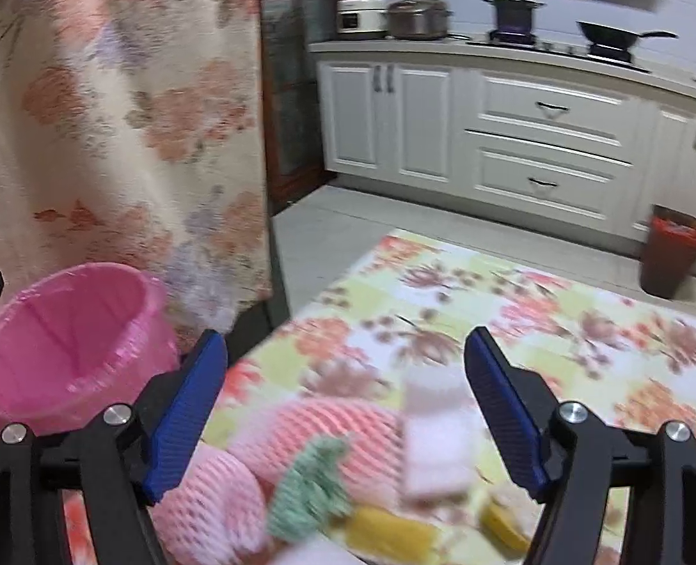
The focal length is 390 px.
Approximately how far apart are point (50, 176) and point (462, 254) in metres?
0.530

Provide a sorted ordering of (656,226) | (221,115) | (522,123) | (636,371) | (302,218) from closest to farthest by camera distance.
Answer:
(636,371) → (221,115) → (656,226) → (522,123) → (302,218)

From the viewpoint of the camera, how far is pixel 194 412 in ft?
0.297

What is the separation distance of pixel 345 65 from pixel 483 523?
1841 mm

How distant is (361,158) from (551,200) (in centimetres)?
94.4

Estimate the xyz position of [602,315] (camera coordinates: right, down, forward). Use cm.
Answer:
(28.9, 4.6, 38.2)

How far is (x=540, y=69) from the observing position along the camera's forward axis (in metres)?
1.205

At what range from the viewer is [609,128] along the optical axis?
1.171m

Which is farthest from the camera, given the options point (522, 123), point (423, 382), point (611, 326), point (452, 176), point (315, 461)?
point (452, 176)

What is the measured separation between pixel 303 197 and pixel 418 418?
1876 millimetres

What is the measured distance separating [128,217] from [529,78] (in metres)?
1.448

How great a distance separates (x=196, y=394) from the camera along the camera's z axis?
9.4cm

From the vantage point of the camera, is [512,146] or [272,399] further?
[512,146]

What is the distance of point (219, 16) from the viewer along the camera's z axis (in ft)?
1.536

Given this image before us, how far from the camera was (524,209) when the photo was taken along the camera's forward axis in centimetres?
155.9

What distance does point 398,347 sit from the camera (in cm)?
38.5

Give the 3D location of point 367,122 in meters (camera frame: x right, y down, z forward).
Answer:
(0.094, -0.755, 1.760)

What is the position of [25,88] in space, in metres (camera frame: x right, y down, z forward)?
(-0.362, -0.202, 0.289)

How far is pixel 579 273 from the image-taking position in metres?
1.375

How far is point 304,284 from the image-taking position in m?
1.467

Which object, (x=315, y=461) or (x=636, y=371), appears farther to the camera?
(x=636, y=371)

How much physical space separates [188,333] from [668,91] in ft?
5.387

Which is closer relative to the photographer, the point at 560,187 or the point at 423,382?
the point at 423,382
